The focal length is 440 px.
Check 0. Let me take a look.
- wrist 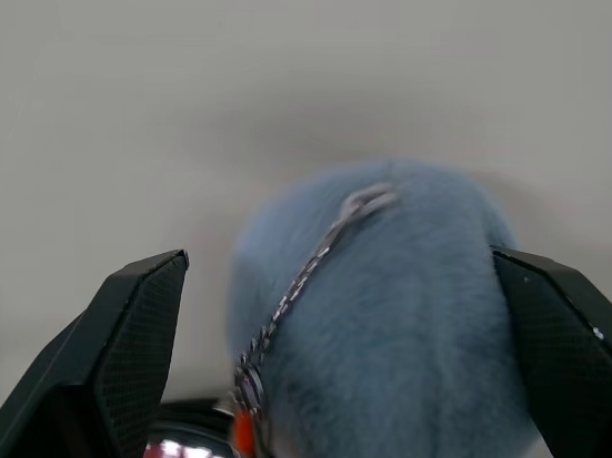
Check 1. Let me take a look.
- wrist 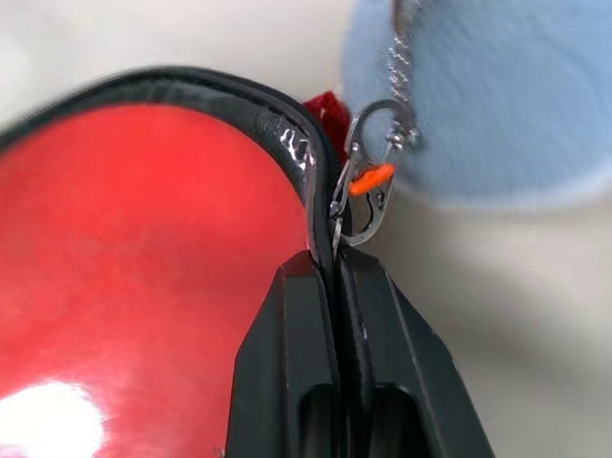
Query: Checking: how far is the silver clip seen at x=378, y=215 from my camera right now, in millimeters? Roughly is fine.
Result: Roughly 100 millimeters.
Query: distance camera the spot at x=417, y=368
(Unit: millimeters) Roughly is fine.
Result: Roughly 63 millimeters.
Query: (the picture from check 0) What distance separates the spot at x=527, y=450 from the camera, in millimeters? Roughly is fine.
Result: Roughly 85 millimeters.
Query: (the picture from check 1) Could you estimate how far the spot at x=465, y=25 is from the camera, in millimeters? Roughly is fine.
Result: Roughly 110 millimeters.
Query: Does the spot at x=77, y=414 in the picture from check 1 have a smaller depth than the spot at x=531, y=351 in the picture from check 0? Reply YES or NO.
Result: NO.
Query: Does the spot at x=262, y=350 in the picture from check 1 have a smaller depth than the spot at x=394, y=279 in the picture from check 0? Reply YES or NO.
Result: YES.
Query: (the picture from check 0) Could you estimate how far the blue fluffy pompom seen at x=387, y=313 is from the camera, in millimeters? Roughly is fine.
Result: Roughly 86 millimeters.
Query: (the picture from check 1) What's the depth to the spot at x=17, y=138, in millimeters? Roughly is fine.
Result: Roughly 157 millimeters.
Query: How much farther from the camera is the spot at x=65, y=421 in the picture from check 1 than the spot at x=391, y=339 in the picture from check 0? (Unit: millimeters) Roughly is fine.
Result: 33 millimeters.
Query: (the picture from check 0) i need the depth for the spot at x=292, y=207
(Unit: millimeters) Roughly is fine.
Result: Roughly 100 millimeters.
